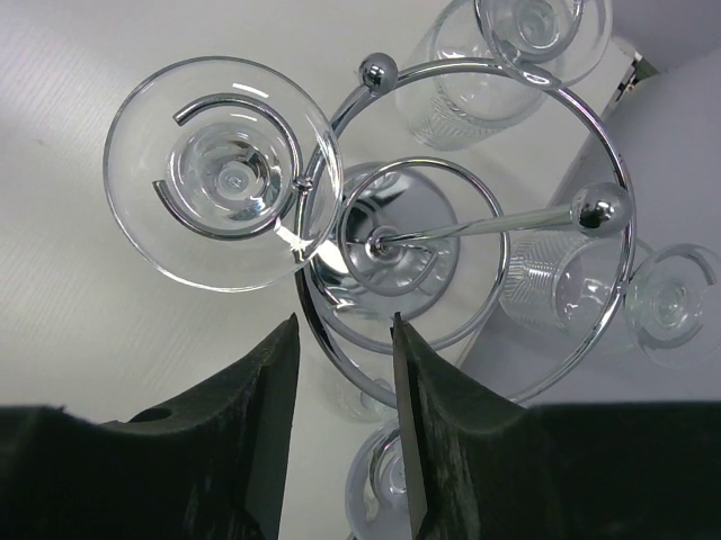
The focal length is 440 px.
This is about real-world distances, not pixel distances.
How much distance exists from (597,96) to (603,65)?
0.102ft

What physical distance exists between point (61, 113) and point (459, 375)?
1.300ft

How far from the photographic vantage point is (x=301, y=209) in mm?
145

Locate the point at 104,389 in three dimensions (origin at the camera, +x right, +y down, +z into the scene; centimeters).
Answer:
(-22.0, 10.0, 37.1)

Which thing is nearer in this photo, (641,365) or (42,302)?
(641,365)

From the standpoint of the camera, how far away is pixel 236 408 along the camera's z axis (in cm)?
7.9

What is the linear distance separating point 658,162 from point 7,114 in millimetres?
537

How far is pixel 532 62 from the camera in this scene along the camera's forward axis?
6.52 inches

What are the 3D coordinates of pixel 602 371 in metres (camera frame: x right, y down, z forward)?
(0.170, 0.071, 0.312)

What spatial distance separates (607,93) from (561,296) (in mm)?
311

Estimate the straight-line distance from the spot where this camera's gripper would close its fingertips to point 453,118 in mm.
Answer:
129

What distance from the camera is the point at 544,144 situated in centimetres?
43.3

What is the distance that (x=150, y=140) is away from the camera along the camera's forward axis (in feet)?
0.432

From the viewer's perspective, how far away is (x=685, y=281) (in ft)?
0.643

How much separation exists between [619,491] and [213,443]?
0.054 metres

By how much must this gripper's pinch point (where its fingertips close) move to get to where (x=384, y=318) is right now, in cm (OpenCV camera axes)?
(2.6, 2.4, 26.5)

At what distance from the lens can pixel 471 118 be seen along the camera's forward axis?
212 millimetres

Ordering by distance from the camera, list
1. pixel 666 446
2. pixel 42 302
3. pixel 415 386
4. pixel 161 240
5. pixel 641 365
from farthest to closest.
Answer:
pixel 42 302 → pixel 641 365 → pixel 161 240 → pixel 415 386 → pixel 666 446

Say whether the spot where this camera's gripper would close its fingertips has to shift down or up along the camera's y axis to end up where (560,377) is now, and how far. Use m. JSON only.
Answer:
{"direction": "down", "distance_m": 0.027}

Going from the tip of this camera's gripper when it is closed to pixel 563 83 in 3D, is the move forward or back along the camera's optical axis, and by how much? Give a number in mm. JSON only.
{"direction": "forward", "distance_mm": 21}

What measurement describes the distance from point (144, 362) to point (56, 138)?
19.6 centimetres

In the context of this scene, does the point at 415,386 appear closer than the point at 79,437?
No

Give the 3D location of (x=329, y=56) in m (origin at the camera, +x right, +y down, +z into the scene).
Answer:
(-0.030, -0.191, 0.389)

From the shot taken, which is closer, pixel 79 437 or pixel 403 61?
pixel 79 437

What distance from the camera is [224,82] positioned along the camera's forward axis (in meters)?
0.133

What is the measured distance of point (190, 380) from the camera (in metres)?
0.384

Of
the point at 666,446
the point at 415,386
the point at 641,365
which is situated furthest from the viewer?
the point at 641,365
